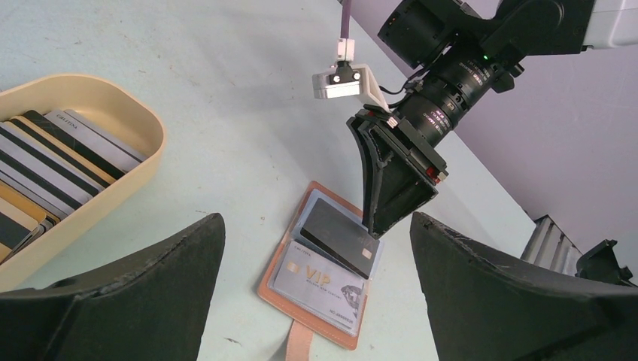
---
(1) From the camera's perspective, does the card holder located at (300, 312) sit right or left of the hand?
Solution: Left.
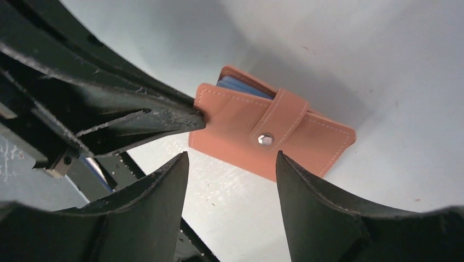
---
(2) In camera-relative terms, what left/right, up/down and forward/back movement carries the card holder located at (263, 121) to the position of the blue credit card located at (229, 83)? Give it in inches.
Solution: Left by 0.8 in, up by 1.0 in, forward by 0.4 in.
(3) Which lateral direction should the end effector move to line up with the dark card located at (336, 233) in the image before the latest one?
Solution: Right.
